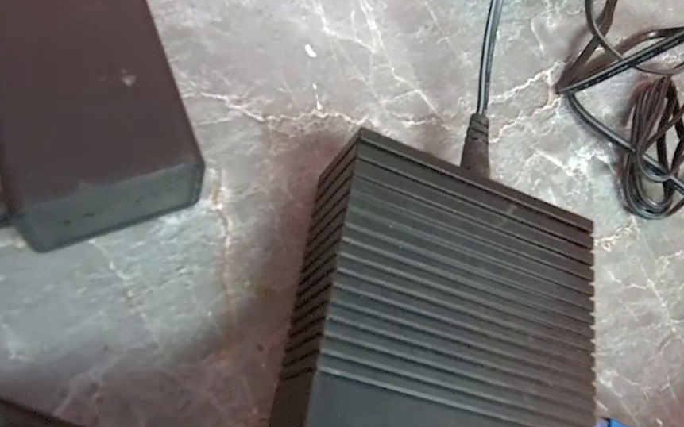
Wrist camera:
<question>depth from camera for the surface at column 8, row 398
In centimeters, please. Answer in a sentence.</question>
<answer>The photo places the surface at column 8, row 398 at a depth of 10.5 cm.</answer>
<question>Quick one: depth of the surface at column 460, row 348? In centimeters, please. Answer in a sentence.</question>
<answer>In this image, the depth of the surface at column 460, row 348 is roughly 10.9 cm.</answer>
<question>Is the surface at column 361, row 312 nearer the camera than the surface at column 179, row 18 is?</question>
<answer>yes</answer>
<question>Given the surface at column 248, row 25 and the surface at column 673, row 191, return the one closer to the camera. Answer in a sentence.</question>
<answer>Between the surface at column 248, row 25 and the surface at column 673, row 191, the one that comes first in depth is the surface at column 248, row 25.</answer>
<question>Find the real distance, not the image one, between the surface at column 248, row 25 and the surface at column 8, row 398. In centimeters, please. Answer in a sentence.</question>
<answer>The surface at column 248, row 25 and the surface at column 8, row 398 sit about 10.2 cm from each other.</answer>
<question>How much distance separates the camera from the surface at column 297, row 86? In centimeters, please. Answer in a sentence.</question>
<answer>The camera depth at the surface at column 297, row 86 is 15.1 cm.</answer>
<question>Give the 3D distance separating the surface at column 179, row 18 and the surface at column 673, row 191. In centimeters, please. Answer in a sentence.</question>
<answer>Taking depth into account, the surface at column 179, row 18 and the surface at column 673, row 191 are 17.1 cm apart.</answer>
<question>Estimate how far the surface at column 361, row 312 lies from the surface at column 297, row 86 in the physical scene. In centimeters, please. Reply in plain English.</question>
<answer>Straight-line distance, the surface at column 297, row 86 to the surface at column 361, row 312: 7.1 cm.</answer>
